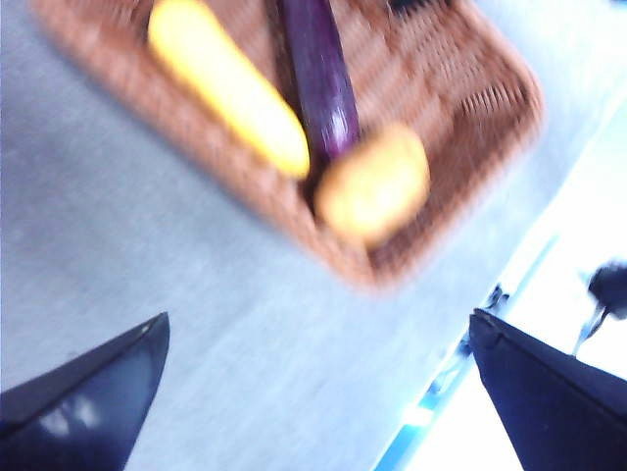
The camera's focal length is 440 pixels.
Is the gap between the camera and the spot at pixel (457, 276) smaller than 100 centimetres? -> Yes
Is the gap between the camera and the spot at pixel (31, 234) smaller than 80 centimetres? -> Yes
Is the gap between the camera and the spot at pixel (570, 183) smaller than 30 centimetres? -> No
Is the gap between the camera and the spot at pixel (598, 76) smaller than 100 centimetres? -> Yes
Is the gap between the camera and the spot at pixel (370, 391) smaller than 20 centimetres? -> Yes
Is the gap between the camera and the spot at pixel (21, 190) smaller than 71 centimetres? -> Yes
